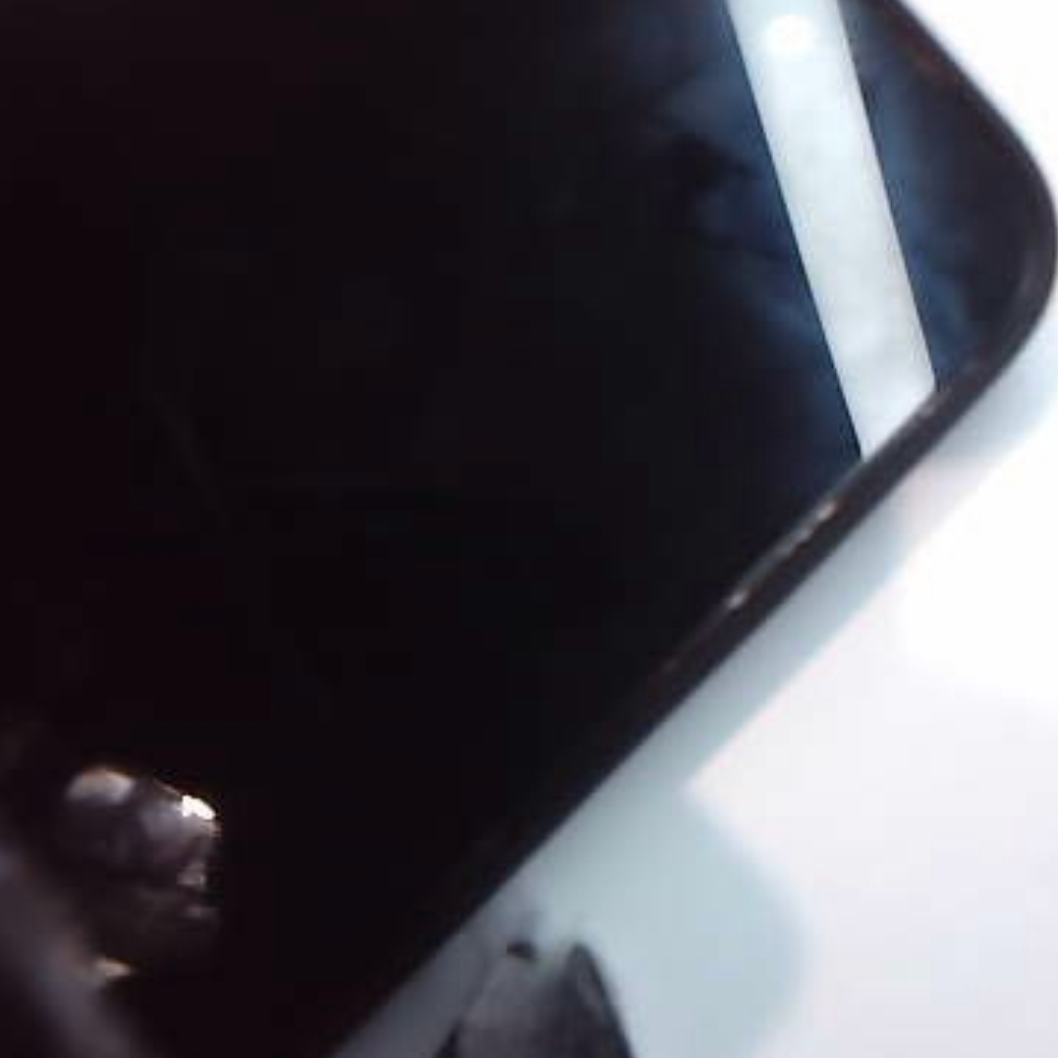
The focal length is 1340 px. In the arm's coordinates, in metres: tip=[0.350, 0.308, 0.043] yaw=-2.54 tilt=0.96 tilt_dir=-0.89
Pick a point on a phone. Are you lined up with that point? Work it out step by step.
Phone: pixel (325, 299)
Spot straight below the gripper: (569, 961)
Offset right in the picture ≈ -0.024 m
Offset up in the picture ≈ 0.057 m
Picture right, in the arm's axes = (cos(yaw), sin(yaw)) = (cos(-2.54), sin(-2.54)) = (-0.824, -0.566)
Picture up, in the arm's axes = (-sin(yaw), cos(yaw)) = (0.566, -0.824)
Move = offset right × picture right + offset up × picture up = -0.024 × (-0.824, -0.566) + 0.057 × (0.566, -0.824) = (0.052, -0.033) m
Target = tip + move = (0.350, 0.308) + (0.052, -0.033) = (0.402, 0.275) m
Length of the move = √(0.052² + (-0.033)²) = 0.062 m
Lined up (within 0.02 m)? 0.062 ≥ 0.02, so no
